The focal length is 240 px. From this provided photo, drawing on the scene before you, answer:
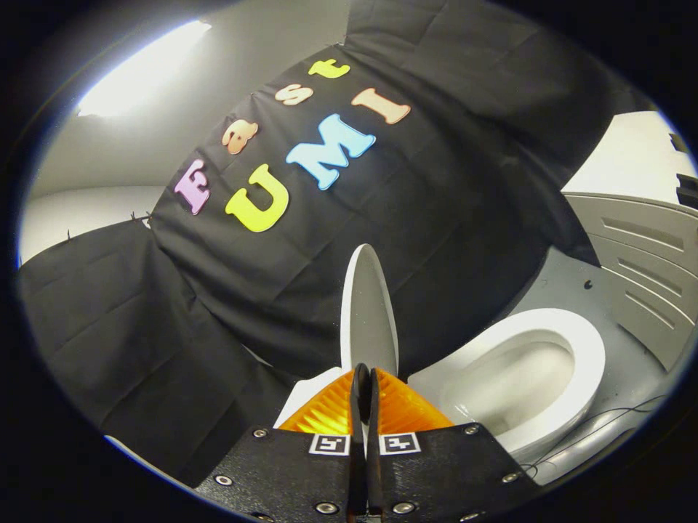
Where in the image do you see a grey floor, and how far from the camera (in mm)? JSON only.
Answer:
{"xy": [560, 283], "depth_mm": 871}

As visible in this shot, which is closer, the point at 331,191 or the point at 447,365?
the point at 447,365

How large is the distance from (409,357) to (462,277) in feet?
1.764

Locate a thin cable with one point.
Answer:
(604, 420)

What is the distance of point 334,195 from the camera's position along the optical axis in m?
1.018

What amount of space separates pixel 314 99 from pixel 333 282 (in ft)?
3.585

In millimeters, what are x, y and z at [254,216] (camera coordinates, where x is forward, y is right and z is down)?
(1047, -449, -247)

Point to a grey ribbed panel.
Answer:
(654,269)

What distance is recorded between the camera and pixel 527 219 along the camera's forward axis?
985 mm

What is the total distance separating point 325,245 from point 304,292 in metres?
0.264

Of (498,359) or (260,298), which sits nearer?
(498,359)

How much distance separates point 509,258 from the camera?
103.6 cm

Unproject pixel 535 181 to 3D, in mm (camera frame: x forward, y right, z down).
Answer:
(848, 906, -474)

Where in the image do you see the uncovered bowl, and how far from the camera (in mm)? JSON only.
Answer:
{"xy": [516, 384], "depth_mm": 294}

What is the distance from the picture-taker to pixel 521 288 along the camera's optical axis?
1.060 meters

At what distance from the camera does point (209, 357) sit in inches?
36.02

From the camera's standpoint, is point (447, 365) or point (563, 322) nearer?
point (563, 322)

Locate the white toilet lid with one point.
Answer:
(367,312)

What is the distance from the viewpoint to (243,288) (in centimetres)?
105.2

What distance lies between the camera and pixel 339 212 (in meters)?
1.025

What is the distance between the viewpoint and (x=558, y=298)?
32.41 inches

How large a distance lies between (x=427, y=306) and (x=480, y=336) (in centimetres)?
59.9

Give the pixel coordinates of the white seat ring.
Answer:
(574, 341)
